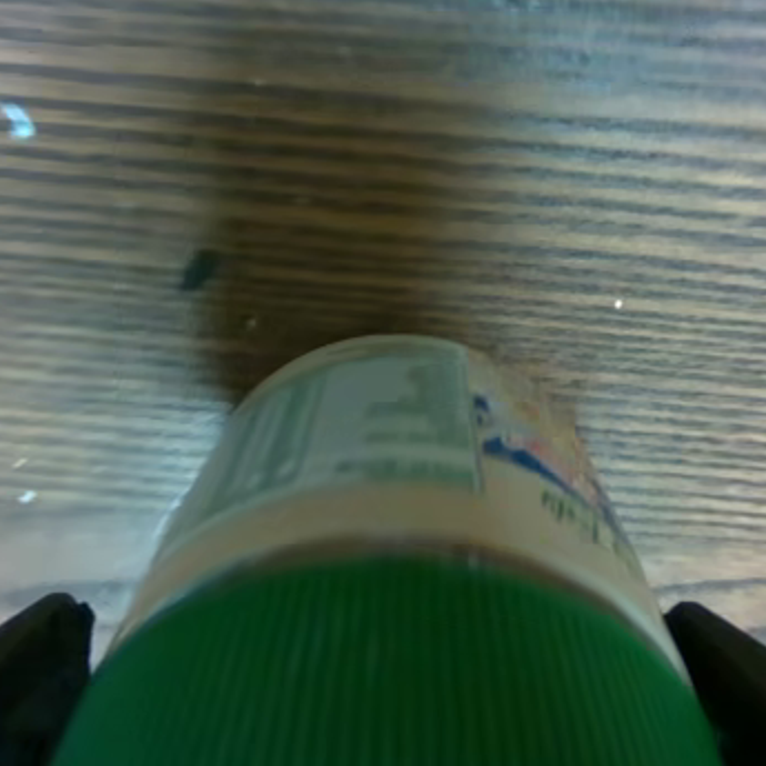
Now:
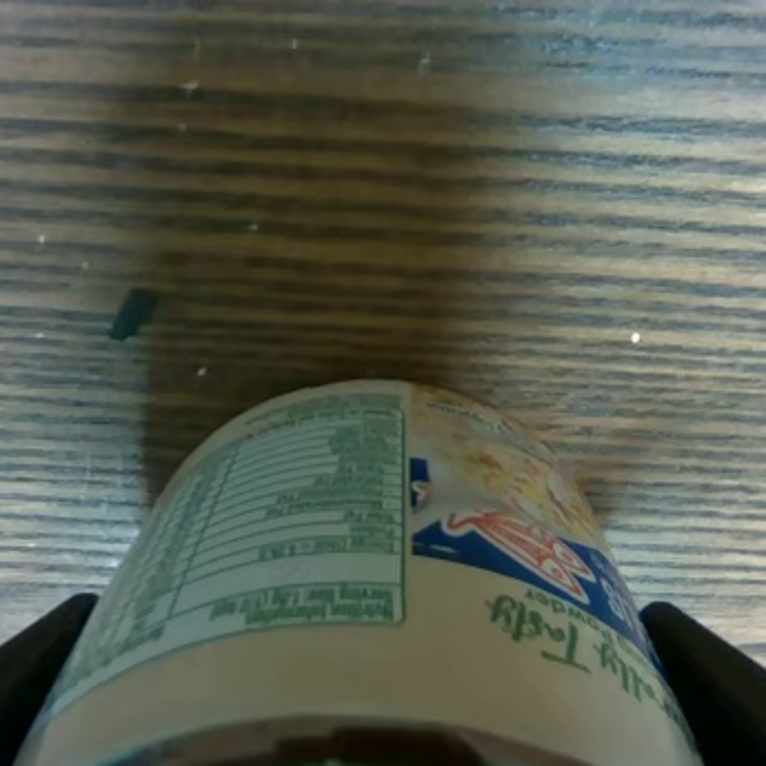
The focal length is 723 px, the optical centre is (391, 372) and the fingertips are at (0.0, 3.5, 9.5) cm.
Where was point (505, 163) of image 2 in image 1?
[512, 153]
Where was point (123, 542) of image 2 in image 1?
[175, 470]
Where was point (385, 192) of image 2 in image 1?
[412, 174]
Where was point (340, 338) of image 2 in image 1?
[371, 297]
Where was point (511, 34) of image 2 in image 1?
[522, 48]
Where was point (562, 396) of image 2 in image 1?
[555, 353]
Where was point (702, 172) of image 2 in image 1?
[676, 166]
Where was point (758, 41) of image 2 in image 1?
[722, 60]
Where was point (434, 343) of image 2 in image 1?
[448, 303]
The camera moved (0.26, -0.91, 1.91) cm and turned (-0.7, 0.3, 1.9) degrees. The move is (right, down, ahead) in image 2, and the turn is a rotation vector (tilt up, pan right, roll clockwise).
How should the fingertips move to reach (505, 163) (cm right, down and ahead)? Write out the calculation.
In image 1: (512, 153)
Lens distortion: small
Corrected for the turn = (512, 153) rotated by (0.7, -0.3, -1.9) degrees = (501, 140)
Disparity in y = 140 - 163 = -23 px
Pixels from centre = 140 - 372 = -232 px
Depth = (focal length × move down - pixels from centre × move ahead) / disparity = (723 × (-0.91) - (-232) × 1.91) / (-23) = (-657.93 - (-443.12)) / (-23) = -214.81 / (-23) = 9.3 cm
Right of the camera = (x - centre x) × depth / focal length = (505 - 391) × 9.3 / 723 = 1.5 cm
Down from the camera = (y - centre y) × depth / focal length = (163 - 372) × 9.3 / 723 = -2.7 cm
From the fingertips = (right, down, depth) - fingertips = (1.5, -2.7, 9.3) - (0.0, 3.5, 9.5) = (1.5, -6.2, -0.2) cm
Between the fingers? no
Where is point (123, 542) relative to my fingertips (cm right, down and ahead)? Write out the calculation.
In image 1: (175, 470)
Lens distortion: small
Corrected for the turn = (175, 470) rotated by (0.7, -0.3, -1.9) degrees = (174, 468)
Disparity in y = 468 - 542 = -74 px
Pixels from centre = 468 - 372 = 96 px
Depth = (focal length × move down - pixels from centre × move ahead) / disparity = (723 × (-0.91) - 96 × 1.91) / (-74) = (-657.93 - 183.36) / (-74) = -841.29 / (-74) = 11.4 cm
Right of the camera = (x - centre x) × depth / focal length = (123 - 391) × 11.4 / 723 = -4.2 cm
Down from the camera = (y - centre y) × depth / focal length = (542 - 372) × 11.4 / 723 = 2.7 cm
From the fingertips = (right, down, depth) - fingertips = (-4.2, 2.7, 11.4) - (0.0, 3.5, 9.5) = (-4.2, -0.8, 1.9) cm
Between the fingers? no
